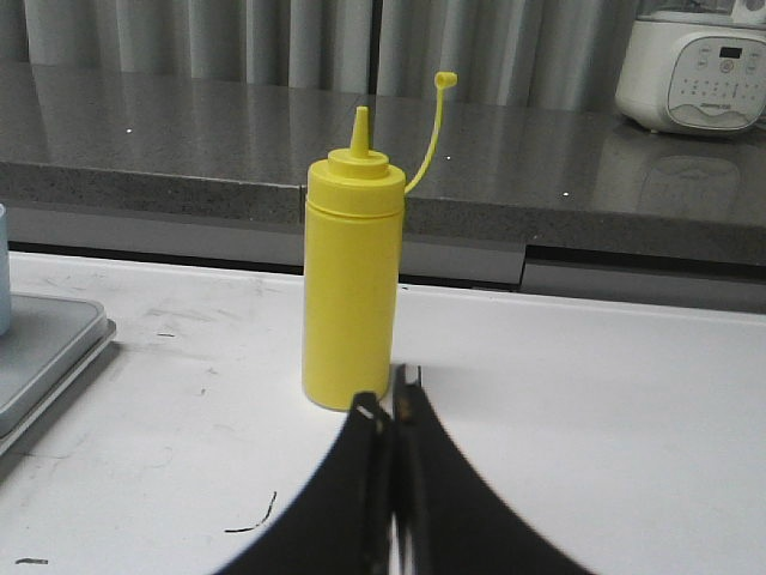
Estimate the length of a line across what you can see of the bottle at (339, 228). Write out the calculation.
True size ≈ 6.2 cm
Edges: (304, 221), (401, 243)
Size in pixels = √((401 - 304)² + (243 - 221)²) = 99 px
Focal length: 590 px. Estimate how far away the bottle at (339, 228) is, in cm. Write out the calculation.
Depth = focal length × true size / size in pixels = 590 × 6.2 / 99 = 36.9 cm
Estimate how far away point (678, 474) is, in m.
0.378
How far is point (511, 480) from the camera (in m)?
0.363
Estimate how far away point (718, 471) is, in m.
0.383
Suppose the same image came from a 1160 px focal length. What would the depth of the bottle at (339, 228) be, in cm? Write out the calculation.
Depth = focal length × true size / size in pixels = 1160 × 6.2 / 99 = 72.6 cm
